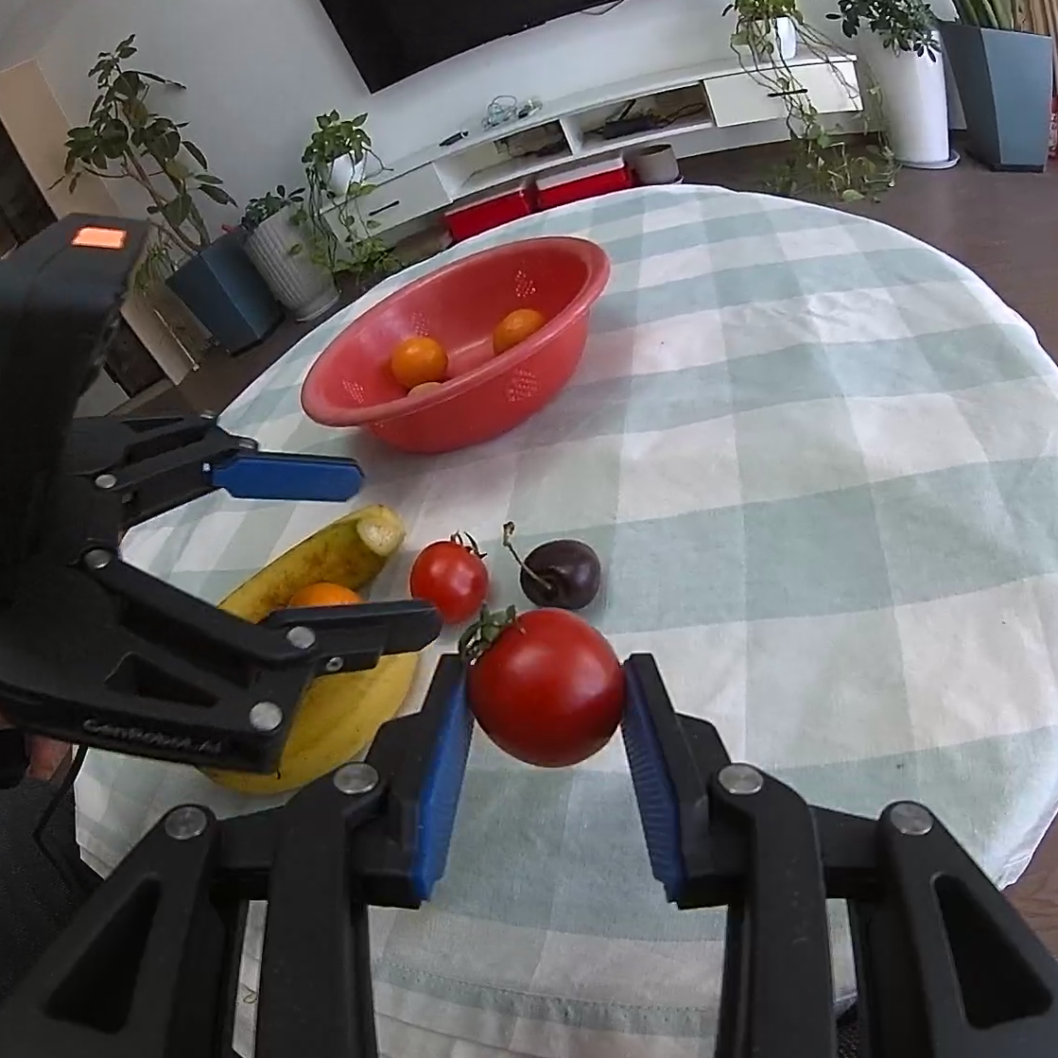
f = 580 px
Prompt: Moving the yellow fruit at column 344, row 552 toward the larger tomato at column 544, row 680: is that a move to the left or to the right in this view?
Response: right

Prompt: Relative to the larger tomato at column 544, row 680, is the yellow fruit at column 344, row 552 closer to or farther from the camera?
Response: farther

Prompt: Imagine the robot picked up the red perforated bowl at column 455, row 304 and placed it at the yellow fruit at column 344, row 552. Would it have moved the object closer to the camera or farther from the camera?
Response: closer

